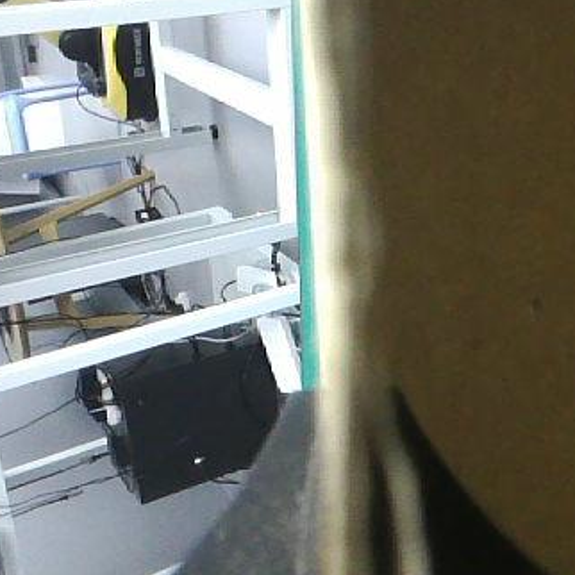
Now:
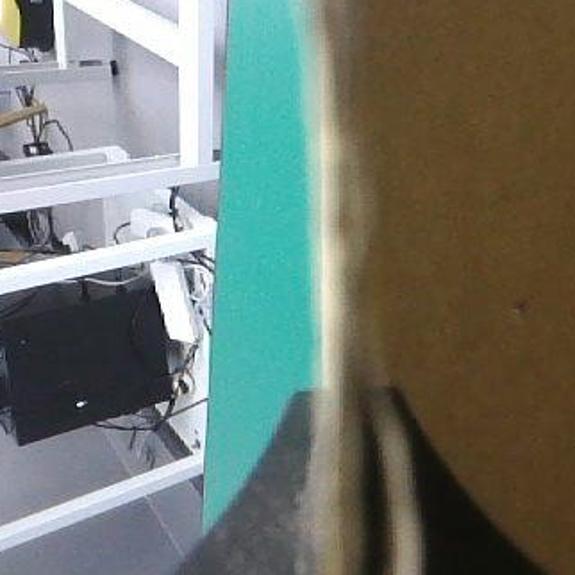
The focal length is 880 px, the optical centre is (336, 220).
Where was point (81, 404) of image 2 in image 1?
[198, 460]
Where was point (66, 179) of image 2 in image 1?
[175, 242]
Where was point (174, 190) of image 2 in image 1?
[275, 245]
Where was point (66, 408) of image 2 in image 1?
[184, 465]
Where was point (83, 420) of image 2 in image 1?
[201, 476]
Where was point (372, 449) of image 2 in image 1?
on the gripper
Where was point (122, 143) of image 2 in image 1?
[225, 204]
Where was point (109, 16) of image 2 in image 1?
[207, 84]
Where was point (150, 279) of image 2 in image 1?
[257, 334]
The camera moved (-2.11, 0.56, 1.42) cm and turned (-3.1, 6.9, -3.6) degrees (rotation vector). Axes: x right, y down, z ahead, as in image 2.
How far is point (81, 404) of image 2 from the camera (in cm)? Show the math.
Same point in image 1: (198, 460)
Lens distortion: small
Corrected for the turn = (198, 460) rotated by (3.1, -6.9, 3.6) degrees = (76, 403)
Disparity in x = 76 − 81 = -5 px, too small to triangulate
Estimated depth ≈ 252.4 cm
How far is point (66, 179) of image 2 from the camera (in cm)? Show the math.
Same point in image 1: (175, 242)
Lens distortion: small
Corrected for the turn = (175, 242) rotated by (3.1, -6.9, 3.6) degrees = (63, 180)
Disparity in x = 63 − 66 = -3 px, too small to triangulate
Estimated depth ≈ 231.1 cm
